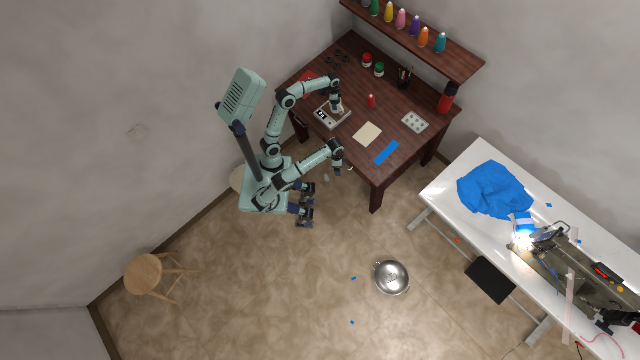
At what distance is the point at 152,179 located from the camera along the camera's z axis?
2014mm

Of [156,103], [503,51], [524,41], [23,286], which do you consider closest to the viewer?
[524,41]

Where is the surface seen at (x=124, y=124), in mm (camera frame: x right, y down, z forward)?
(-1053, -299, 1598)

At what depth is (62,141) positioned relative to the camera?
1441mm

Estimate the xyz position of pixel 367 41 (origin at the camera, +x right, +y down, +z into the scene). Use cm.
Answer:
(35.5, -103.5, 221.5)

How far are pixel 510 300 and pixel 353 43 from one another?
224.3 centimetres

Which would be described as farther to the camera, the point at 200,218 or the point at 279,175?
the point at 200,218

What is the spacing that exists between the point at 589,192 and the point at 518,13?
1073 millimetres

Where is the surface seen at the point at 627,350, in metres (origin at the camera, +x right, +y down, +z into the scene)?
(1.459, 0.809, 1.407)

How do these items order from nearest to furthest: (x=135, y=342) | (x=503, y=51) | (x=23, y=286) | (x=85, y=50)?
(x=85, y=50) → (x=503, y=51) → (x=23, y=286) → (x=135, y=342)

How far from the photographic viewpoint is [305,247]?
8.308 ft

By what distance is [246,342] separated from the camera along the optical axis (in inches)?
91.70

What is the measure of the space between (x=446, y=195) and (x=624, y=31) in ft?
3.298

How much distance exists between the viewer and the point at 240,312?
7.919 ft

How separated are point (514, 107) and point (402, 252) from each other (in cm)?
132.1

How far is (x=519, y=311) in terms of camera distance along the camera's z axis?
2.169m

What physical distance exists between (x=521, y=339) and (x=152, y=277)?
2680 mm

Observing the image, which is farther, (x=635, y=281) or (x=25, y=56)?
(x=635, y=281)

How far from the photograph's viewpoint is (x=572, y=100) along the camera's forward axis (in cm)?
137.0

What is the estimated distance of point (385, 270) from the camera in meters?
2.255

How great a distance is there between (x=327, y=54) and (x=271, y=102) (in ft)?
1.819

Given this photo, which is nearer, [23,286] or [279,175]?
[279,175]

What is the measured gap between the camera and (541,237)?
58.96 inches
